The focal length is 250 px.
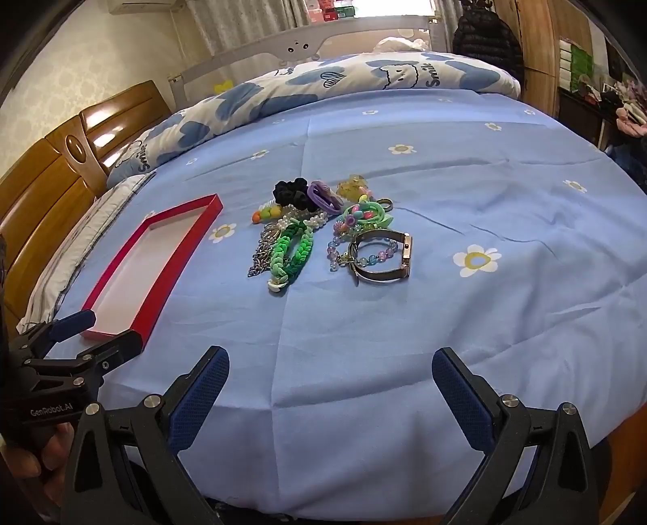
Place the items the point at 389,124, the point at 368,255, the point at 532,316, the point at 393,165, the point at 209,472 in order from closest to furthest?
the point at 209,472 → the point at 532,316 → the point at 368,255 → the point at 393,165 → the point at 389,124

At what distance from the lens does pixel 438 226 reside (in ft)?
0.797

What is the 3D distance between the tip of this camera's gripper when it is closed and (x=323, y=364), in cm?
4.6

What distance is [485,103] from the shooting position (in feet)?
1.880

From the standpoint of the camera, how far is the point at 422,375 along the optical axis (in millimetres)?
148

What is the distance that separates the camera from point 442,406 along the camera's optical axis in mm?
130

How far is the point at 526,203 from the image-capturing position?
0.775 ft

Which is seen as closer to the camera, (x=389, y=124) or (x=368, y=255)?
(x=368, y=255)

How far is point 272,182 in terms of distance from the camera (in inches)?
16.02

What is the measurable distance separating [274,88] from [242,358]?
979 mm

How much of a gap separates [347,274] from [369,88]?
866 millimetres

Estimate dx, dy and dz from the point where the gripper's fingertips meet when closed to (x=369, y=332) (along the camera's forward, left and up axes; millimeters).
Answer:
(50, -29, -4)

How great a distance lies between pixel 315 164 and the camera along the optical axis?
41.3cm

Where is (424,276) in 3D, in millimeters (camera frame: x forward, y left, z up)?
(204, -82, 2)

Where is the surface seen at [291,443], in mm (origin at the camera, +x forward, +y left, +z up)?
(135, 24, -108)

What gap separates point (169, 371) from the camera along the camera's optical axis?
189 millimetres

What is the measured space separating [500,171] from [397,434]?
38.5 centimetres

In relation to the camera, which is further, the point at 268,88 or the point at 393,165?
the point at 268,88

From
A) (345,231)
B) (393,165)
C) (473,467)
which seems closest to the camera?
(473,467)

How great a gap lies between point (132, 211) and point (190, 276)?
0.550 m

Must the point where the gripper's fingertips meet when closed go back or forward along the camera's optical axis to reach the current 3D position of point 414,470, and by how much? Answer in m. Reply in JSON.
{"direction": "back", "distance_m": 0.021}

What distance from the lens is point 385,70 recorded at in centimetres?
68.8

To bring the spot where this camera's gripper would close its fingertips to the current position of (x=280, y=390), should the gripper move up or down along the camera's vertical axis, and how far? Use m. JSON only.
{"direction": "down", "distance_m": 0.042}

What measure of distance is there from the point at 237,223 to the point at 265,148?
1.051ft

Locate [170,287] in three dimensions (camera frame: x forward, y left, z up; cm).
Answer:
(27.0, 19.9, -1.2)

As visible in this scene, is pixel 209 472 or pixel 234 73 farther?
pixel 234 73

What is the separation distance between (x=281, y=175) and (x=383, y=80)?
68.4 cm
